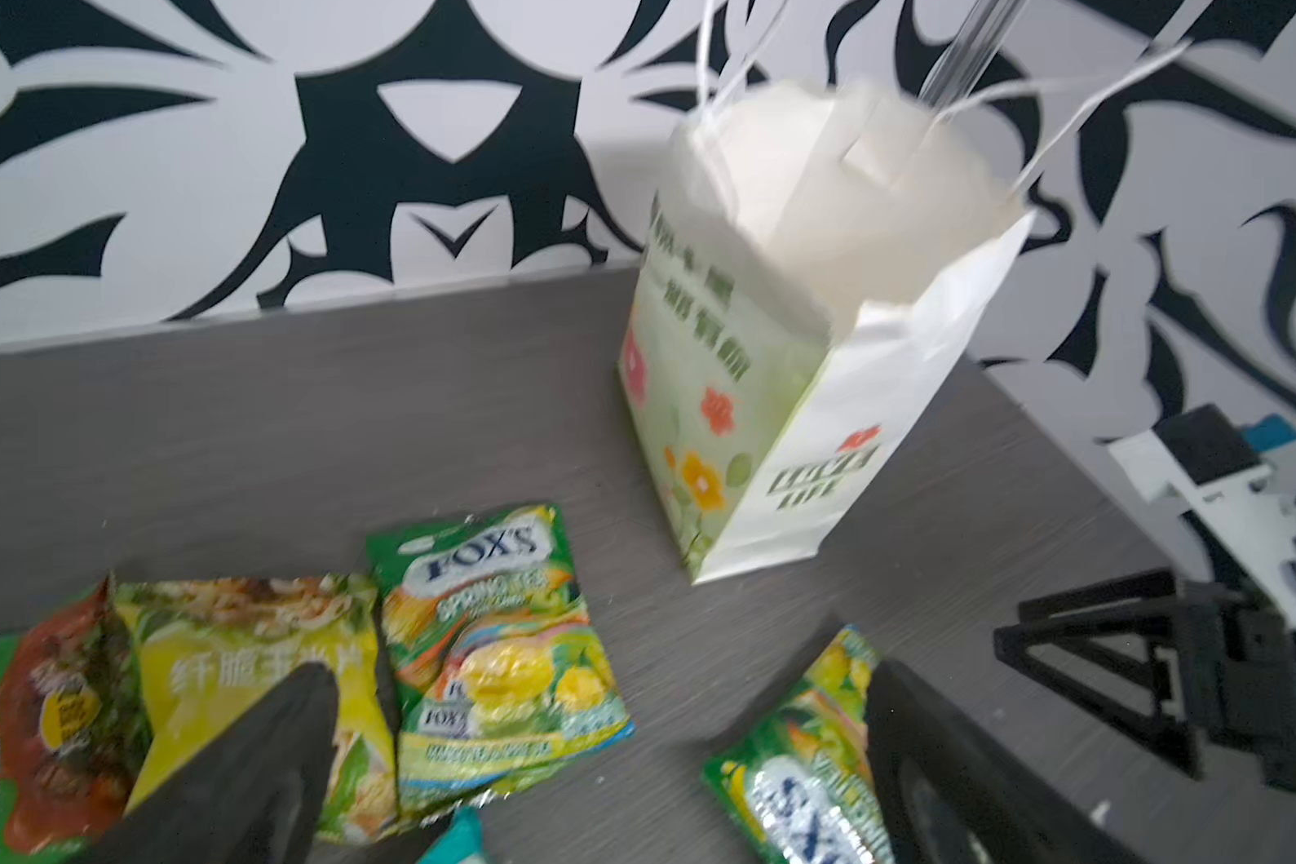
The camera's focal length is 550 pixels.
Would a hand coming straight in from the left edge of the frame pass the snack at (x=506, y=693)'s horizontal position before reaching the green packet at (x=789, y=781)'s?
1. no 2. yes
2. yes
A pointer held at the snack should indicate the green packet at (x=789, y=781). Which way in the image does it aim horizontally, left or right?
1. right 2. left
1. right
